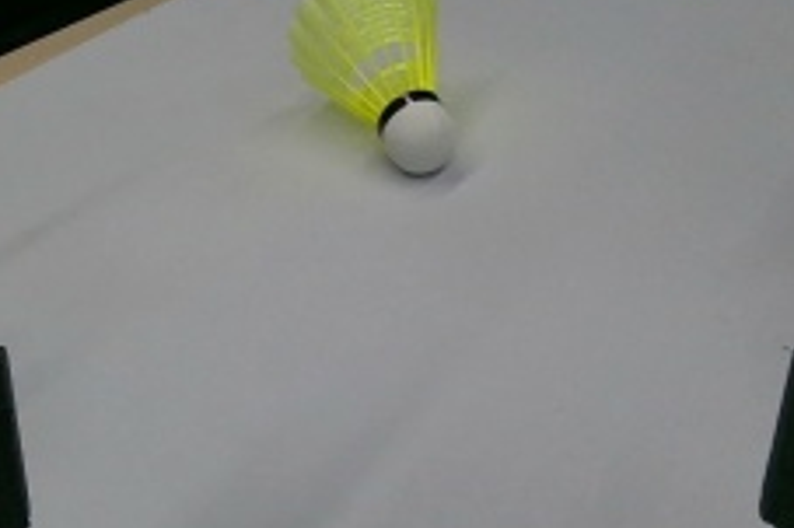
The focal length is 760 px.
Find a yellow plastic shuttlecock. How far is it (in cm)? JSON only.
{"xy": [365, 12], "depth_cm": 29.2}
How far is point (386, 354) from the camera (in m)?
0.23
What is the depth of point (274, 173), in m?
0.30
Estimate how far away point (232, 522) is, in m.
0.19
